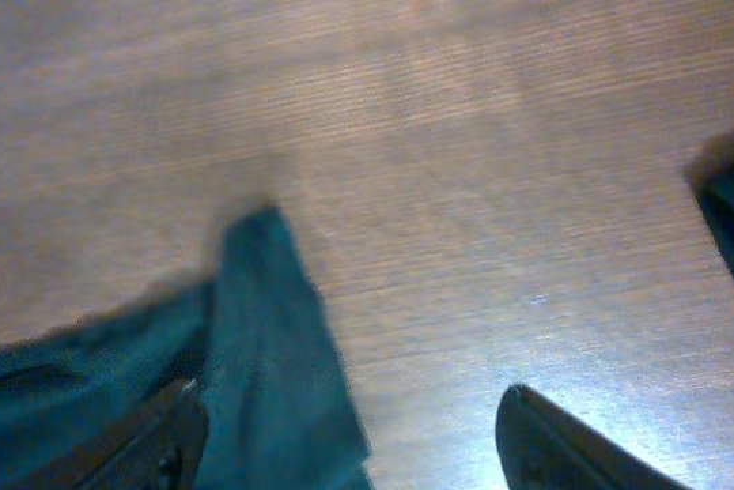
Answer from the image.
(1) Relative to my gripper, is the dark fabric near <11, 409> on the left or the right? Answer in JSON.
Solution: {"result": "left"}
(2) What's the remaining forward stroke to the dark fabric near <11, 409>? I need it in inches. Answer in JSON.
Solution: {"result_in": 3.0}
